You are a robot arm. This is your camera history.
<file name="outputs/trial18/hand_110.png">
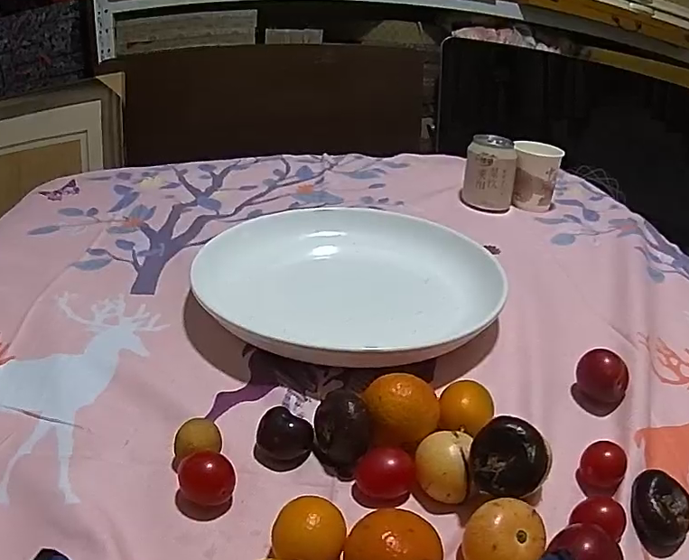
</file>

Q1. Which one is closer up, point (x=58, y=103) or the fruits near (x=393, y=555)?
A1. fruits near (x=393, y=555)

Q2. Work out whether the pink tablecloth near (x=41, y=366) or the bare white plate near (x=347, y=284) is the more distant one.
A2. bare white plate

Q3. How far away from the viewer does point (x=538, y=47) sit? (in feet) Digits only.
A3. 5.1

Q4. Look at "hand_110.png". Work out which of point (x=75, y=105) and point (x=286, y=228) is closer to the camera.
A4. point (x=286, y=228)

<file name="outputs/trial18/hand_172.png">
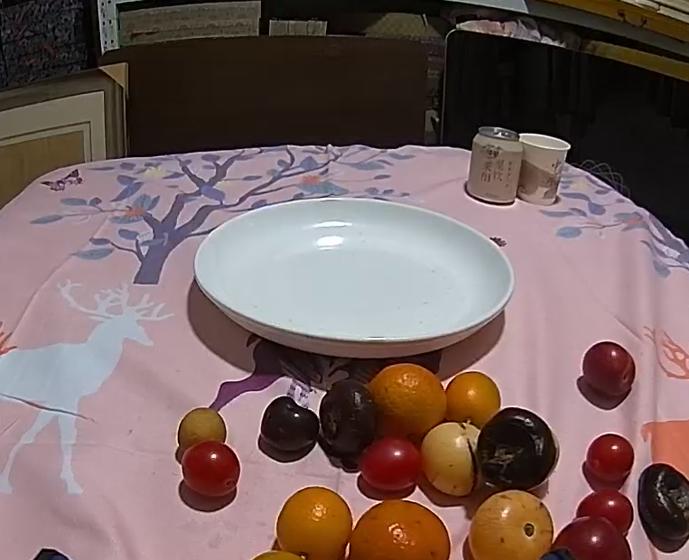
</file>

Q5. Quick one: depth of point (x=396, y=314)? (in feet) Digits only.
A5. 1.4

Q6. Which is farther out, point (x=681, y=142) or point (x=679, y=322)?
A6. point (x=681, y=142)

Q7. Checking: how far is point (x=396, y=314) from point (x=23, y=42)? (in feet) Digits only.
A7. 5.1

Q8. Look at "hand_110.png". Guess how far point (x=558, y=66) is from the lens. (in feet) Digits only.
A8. 4.8

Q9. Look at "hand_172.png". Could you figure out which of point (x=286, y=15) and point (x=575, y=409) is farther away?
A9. point (x=286, y=15)

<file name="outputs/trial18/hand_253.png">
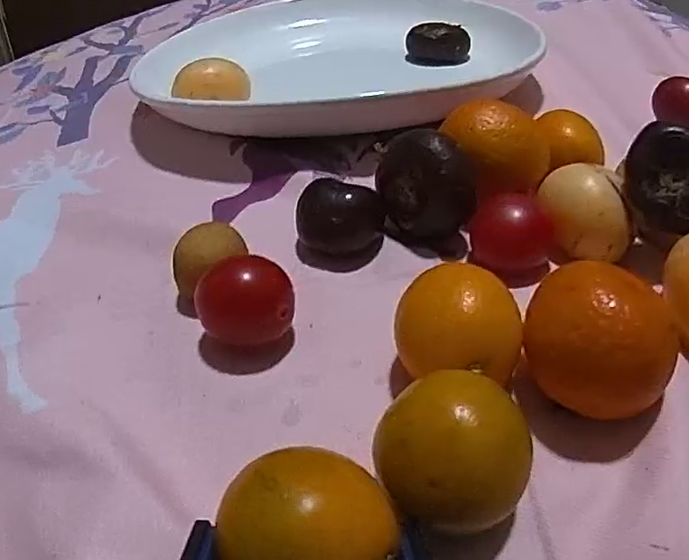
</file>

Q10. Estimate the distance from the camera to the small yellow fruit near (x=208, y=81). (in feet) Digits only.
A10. 0.9

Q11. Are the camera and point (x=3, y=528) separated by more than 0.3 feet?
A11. Yes.

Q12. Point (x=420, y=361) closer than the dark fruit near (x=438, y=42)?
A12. Yes.

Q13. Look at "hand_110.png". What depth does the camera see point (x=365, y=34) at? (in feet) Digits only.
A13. 5.1

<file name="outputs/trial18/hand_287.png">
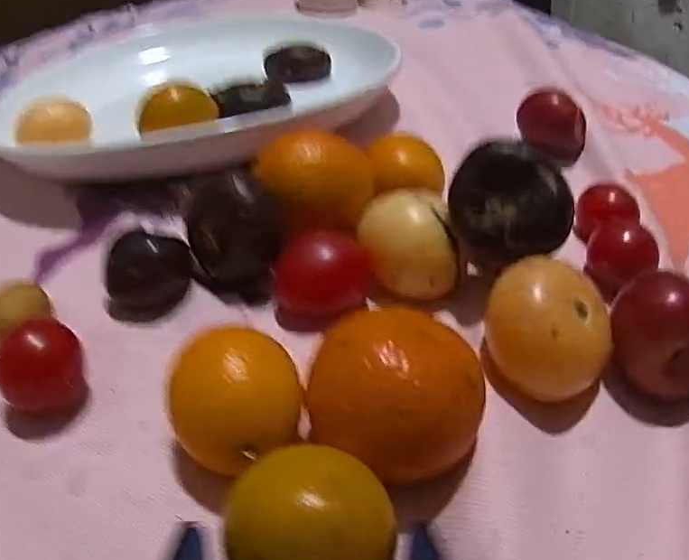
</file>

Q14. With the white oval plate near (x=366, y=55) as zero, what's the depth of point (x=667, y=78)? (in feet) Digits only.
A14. 0.3

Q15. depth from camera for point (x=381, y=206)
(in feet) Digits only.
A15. 0.6

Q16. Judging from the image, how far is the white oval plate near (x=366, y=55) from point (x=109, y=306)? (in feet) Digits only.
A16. 0.8

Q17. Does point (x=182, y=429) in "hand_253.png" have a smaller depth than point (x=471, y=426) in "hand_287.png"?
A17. No.

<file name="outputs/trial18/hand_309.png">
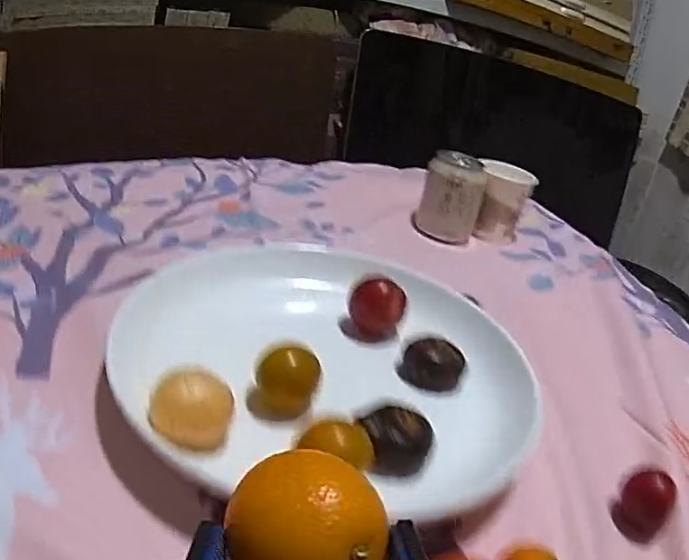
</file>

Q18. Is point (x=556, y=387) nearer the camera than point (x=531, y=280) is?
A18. Yes.

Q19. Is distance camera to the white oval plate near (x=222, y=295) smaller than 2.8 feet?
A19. Yes.

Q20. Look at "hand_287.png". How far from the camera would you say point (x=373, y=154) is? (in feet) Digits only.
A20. 0.7

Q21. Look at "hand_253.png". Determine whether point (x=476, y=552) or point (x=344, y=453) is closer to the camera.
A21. point (x=476, y=552)

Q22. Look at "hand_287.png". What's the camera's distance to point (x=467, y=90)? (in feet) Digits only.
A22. 1.2

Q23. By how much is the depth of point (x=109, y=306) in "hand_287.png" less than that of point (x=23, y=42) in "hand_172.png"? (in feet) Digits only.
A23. 3.9

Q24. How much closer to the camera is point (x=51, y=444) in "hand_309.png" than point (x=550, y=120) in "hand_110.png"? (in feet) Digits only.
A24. 4.1

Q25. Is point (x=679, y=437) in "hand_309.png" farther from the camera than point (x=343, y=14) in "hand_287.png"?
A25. No.

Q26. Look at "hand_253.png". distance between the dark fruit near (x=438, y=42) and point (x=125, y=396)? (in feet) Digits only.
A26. 1.0

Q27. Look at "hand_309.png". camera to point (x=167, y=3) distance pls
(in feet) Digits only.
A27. 4.1

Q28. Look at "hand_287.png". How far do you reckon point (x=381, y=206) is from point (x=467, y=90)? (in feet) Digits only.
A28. 0.7

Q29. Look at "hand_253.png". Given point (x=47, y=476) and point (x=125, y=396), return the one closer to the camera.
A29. point (x=47, y=476)

